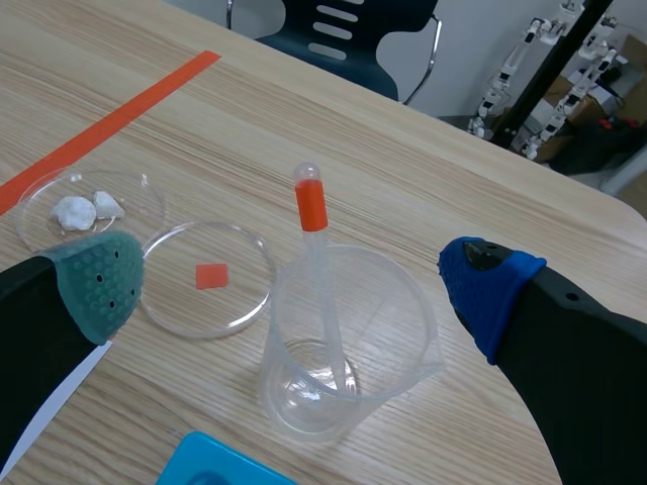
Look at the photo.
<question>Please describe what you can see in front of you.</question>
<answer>A clear plastic beaker with an orange-banded pipette in it stands on a wooden table, next to two clear round dishes, one of which holds white lumps. There is a strip of orange tape on the table and part of a blue object at the bottom edge. A dark chair and some white robotic arms are in the background.</answer>
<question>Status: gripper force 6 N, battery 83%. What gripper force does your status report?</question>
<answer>The gripper force is 6 N.</answer>
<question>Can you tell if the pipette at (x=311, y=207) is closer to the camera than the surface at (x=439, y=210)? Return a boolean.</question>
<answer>true</answer>
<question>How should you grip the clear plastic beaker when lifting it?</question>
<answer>Gently, keeping it upright</answer>
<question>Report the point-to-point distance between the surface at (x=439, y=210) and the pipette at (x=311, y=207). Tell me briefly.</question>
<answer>Roughly 9.4 inches in a straight line.</answer>
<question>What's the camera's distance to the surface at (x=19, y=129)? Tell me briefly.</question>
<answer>Around 12.2 inches.</answer>
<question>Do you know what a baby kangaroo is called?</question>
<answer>A joey</answer>
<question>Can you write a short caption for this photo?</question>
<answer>Two gripper fingers frame a simple lab setup on a wooden table.</answer>
